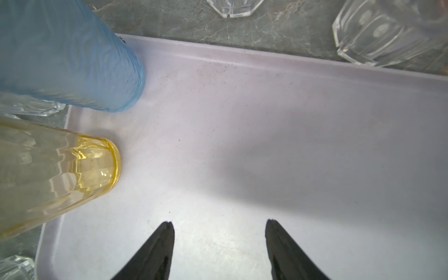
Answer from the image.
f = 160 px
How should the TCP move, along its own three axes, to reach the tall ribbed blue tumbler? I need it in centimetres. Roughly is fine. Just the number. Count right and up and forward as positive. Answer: -9, +8, +4
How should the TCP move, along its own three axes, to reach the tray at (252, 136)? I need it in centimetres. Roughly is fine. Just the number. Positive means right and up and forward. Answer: +3, +2, +7
